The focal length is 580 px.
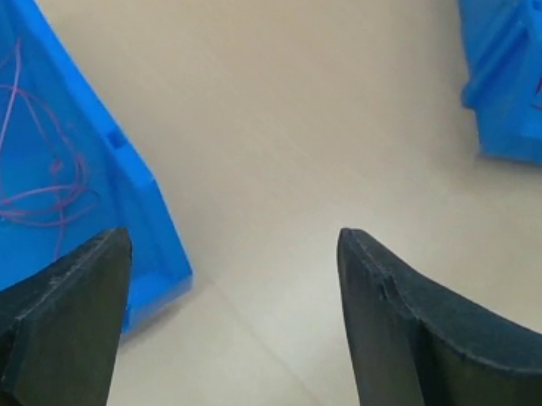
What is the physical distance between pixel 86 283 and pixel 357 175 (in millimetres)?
343

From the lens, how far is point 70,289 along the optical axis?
10.2 cm

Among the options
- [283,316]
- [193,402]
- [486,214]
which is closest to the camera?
[193,402]

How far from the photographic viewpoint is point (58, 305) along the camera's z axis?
0.10 metres

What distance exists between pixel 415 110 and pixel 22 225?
1.014 ft

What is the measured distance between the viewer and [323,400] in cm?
36.1

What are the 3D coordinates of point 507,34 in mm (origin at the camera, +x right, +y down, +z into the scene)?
(169, -120, 411)

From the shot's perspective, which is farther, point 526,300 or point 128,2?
point 128,2

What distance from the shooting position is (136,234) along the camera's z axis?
0.34 m

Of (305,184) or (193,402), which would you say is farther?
(305,184)

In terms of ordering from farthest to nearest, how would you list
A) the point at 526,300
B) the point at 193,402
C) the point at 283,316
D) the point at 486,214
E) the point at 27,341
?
the point at 486,214
the point at 526,300
the point at 283,316
the point at 193,402
the point at 27,341

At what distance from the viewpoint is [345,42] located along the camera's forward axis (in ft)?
1.62

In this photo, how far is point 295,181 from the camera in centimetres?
42.6

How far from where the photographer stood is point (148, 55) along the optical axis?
1.501 ft

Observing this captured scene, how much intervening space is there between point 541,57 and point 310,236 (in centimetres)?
19.3

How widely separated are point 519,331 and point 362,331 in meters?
0.04

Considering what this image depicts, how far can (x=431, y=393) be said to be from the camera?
2.86 inches

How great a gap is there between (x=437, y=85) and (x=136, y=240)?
0.944 ft

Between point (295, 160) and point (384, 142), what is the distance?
0.242ft

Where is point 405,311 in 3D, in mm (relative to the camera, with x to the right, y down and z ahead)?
(20, 16, 89)

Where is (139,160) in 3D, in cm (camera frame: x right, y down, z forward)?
(-6.6, -2.1, 29.0)

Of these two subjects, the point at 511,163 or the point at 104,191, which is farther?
the point at 511,163

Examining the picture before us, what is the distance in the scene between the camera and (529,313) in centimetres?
40.6
